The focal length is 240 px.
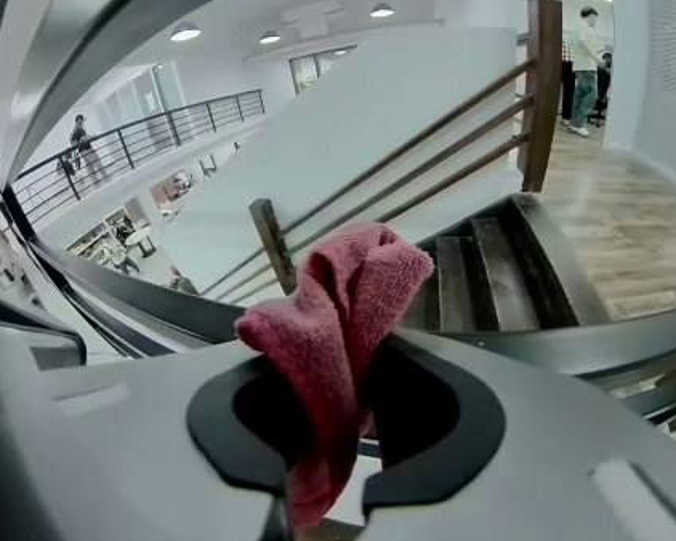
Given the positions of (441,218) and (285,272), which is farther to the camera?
(285,272)

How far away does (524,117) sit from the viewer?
0.887 meters

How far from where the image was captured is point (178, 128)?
434.3 centimetres

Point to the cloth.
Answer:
[333,324]

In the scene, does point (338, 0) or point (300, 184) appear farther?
point (338, 0)

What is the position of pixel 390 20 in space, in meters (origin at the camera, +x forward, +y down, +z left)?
(3.503, -5.560, -1.117)

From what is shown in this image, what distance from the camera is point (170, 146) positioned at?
428.5 cm

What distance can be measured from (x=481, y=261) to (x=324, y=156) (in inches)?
44.55

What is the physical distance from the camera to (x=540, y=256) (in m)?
0.849

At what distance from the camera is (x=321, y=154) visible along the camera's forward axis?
1.439 meters

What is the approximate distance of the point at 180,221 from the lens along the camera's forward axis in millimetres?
2460

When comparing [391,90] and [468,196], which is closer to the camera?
[391,90]

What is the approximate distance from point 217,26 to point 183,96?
182.3cm

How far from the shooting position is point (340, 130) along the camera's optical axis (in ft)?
4.233

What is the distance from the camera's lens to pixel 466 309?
104.2 centimetres

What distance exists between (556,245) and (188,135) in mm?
6572

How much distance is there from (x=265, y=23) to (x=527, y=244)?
678.7cm

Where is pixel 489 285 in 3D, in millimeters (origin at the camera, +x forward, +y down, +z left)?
(964, 93, -656)
